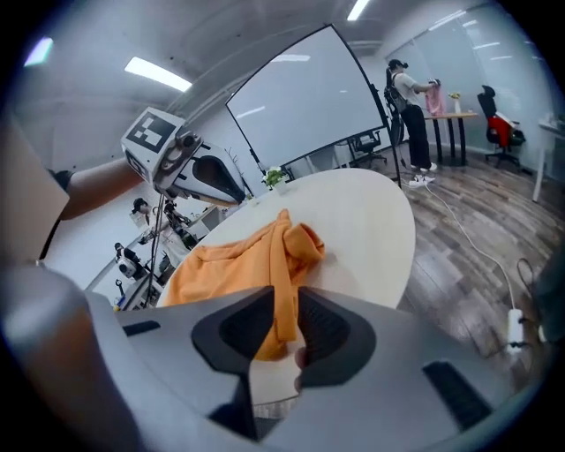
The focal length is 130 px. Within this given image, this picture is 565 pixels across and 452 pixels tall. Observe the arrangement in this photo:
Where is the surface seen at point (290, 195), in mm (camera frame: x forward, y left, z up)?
(604, -10, 127)

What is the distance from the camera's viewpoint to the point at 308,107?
2.707 feet

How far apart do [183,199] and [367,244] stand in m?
4.627

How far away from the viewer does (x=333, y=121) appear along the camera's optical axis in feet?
2.723

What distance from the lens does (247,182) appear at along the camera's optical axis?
10.273ft

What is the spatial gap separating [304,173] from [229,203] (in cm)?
322.1

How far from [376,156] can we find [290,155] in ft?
7.687

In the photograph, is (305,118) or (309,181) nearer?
(309,181)

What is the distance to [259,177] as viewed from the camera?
3.074 m

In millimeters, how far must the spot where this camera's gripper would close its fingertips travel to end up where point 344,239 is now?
153

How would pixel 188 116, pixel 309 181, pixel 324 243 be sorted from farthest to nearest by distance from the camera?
1. pixel 188 116
2. pixel 309 181
3. pixel 324 243

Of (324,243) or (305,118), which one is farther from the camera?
(305,118)

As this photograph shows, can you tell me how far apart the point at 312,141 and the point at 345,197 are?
89.5 centimetres

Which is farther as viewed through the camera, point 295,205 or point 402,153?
point 402,153

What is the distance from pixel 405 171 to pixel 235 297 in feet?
8.300

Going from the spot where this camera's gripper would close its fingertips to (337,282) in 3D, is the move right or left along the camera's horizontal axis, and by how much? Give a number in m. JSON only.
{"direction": "right", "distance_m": 0.071}

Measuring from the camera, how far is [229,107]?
1015 mm

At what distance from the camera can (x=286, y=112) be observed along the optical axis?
0.908 m

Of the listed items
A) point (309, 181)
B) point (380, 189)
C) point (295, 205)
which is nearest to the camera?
point (380, 189)

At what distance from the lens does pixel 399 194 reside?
0.232m

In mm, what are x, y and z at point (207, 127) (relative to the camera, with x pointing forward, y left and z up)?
(2533, 1950, 2333)

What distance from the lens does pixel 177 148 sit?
142 mm

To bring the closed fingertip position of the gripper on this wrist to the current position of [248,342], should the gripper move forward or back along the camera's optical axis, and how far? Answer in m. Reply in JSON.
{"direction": "back", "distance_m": 0.037}

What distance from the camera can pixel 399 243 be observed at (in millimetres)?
152

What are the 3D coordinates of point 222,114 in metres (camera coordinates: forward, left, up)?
(2.415, 1.526, 2.560)

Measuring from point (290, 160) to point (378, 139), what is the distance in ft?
7.537

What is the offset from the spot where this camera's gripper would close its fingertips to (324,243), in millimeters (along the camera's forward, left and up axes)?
(129, -74, 16)
